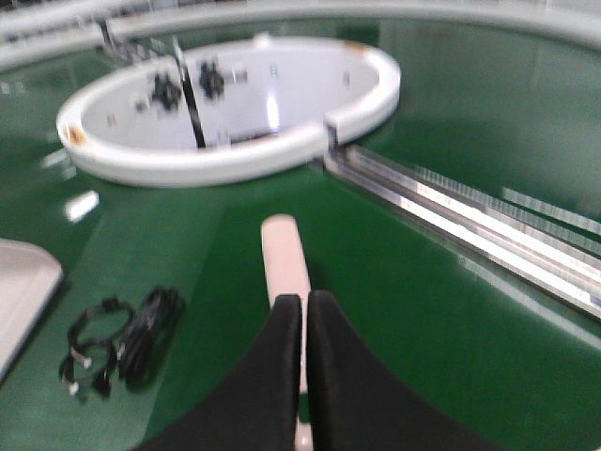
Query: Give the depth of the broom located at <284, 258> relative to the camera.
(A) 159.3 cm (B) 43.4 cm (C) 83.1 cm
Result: (B) 43.4 cm
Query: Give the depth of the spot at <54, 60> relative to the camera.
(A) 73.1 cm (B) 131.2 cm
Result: (B) 131.2 cm
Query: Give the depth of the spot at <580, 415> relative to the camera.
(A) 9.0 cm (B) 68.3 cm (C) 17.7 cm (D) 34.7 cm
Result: (D) 34.7 cm
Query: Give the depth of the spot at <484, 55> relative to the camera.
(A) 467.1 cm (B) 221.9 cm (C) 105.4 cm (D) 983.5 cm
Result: (C) 105.4 cm
